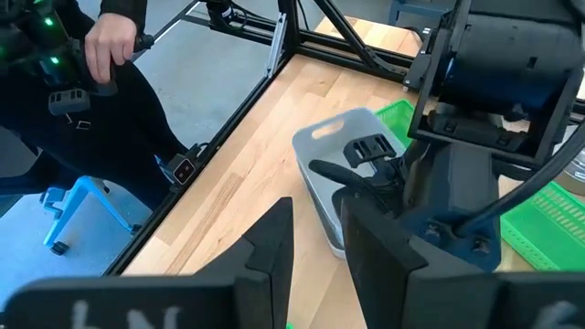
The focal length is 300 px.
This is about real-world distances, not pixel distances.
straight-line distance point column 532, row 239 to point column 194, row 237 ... 0.576 m
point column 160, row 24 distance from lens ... 2.447 m
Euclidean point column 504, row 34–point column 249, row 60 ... 2.077 m
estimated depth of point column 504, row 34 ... 0.161 m
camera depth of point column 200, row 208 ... 0.575 m
